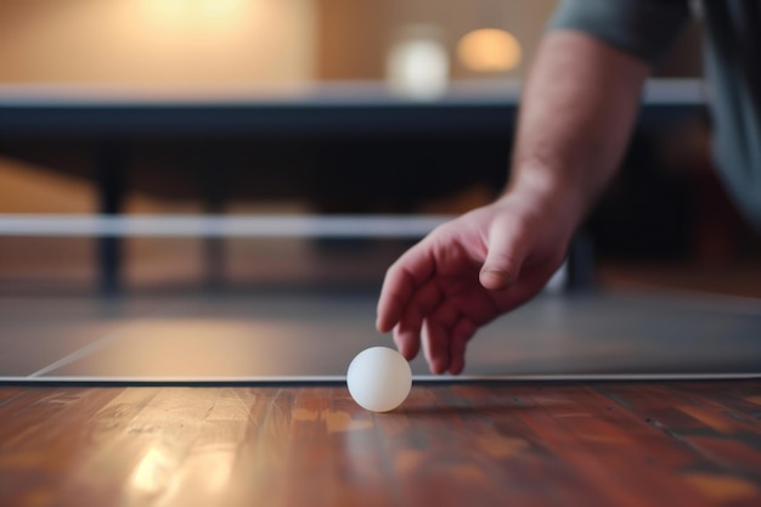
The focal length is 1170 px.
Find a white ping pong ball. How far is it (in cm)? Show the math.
Position in the image: (379, 378)
Opposite edges: (356, 355), (402, 401)
Apparent span = √((402 - 356)² + (401 - 355)²) = 65 px
Physical span ≈ 4.0 cm
Distance = focal length × physical span / apparent span = 1170 × 4.0 / 65 = 72.0 cm
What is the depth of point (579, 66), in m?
0.990
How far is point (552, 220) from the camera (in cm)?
84.1
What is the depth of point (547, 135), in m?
0.949
